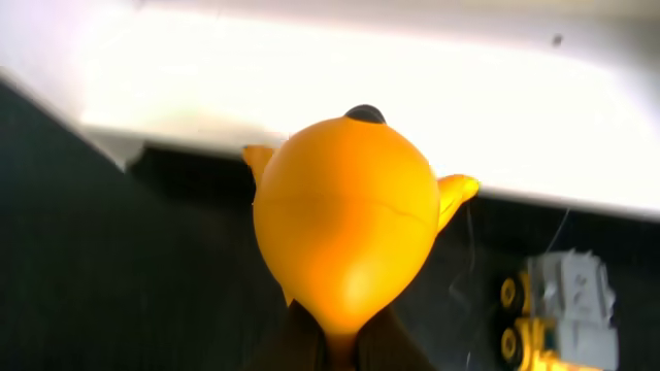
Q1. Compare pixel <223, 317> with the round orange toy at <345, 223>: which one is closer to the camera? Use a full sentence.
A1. In the depth comparison of pixel <223, 317> and the round orange toy at <345, 223>, the closer one is the round orange toy at <345, 223>.

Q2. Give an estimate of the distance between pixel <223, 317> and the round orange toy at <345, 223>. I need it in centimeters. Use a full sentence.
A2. Measured point to point, pixel <223, 317> and the round orange toy at <345, 223> are 28.5 cm apart.

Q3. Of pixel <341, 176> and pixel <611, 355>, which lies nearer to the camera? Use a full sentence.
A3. Looking at pixel <341, 176> and pixel <611, 355>, what sits nearer the lens is pixel <341, 176>.

